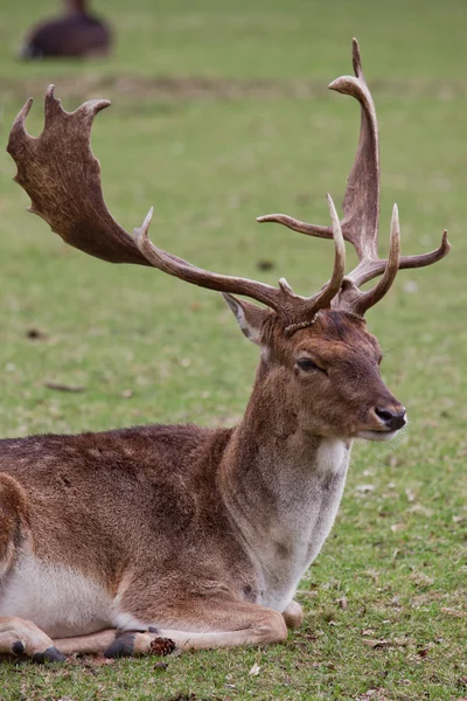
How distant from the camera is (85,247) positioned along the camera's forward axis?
50.3 ft

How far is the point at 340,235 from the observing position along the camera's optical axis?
42.8 feet

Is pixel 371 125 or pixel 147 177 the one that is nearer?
pixel 371 125

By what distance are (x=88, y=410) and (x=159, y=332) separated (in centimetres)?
524

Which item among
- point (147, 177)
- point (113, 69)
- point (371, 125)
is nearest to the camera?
point (371, 125)

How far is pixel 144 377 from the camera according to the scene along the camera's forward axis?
23.7 meters

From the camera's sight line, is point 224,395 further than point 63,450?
Yes

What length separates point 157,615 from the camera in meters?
13.2

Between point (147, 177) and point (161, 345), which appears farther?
point (147, 177)

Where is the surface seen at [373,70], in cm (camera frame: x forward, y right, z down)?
(5856, 298, -597)

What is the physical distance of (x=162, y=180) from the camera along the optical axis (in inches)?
1677

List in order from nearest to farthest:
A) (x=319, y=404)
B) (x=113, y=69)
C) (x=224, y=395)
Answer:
(x=319, y=404) < (x=224, y=395) < (x=113, y=69)

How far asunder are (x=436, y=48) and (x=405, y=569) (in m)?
50.9

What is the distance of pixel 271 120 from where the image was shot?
50750 millimetres

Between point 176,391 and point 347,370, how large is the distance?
9984 millimetres

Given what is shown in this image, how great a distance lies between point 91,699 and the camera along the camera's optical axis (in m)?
11.9

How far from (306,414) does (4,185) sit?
28.8 metres

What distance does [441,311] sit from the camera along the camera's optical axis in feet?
94.4

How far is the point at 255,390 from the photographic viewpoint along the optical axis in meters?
14.2

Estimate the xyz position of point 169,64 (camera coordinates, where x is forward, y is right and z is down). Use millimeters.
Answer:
(58937, -1367, -6131)

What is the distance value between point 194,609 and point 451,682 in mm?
1491

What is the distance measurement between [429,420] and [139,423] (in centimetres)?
232

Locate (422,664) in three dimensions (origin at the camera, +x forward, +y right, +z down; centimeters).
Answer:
(1284, 88, 147)
